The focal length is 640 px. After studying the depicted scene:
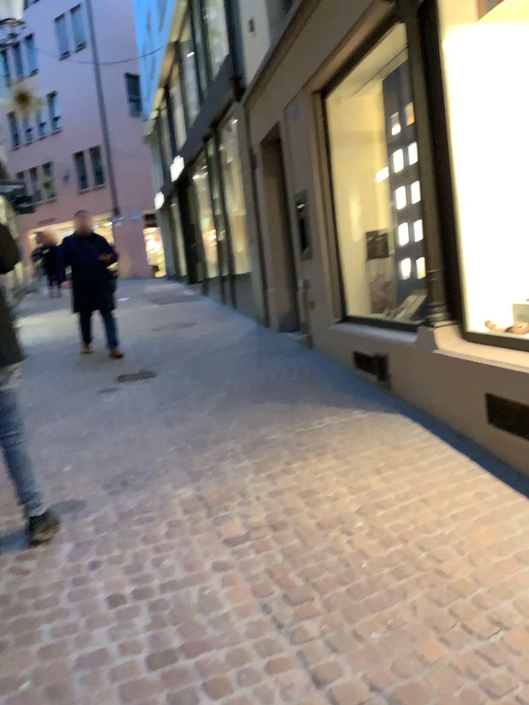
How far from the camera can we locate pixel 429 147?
3.69 meters

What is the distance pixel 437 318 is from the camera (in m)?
3.92

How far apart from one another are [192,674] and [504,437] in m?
1.91

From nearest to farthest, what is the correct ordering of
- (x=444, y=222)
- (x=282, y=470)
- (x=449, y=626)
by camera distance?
1. (x=449, y=626)
2. (x=282, y=470)
3. (x=444, y=222)

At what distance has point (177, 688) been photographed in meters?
1.86

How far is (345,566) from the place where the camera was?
8.09 feet

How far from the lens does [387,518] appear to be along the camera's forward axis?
280cm

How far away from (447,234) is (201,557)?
2.28 meters

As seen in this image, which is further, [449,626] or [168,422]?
[168,422]

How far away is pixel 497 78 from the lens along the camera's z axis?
11.8 ft

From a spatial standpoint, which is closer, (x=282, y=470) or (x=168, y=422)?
(x=282, y=470)

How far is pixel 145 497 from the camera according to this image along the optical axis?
10.8 feet

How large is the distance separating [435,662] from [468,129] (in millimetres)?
2894

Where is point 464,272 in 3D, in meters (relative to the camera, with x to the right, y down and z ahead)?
(1.19, -0.47, 3.75)

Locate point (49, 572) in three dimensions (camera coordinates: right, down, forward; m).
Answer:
(-0.87, 0.89, 2.58)

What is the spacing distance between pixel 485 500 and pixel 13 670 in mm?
1982

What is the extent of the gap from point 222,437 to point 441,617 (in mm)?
2210

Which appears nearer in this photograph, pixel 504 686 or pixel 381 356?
pixel 504 686

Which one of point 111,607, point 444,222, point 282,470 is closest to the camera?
point 111,607

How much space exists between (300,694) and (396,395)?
289 centimetres

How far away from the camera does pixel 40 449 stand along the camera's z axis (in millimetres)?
4207

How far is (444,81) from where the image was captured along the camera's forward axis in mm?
3574

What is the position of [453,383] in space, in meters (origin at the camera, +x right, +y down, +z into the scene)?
(1.06, 0.18, 3.57)
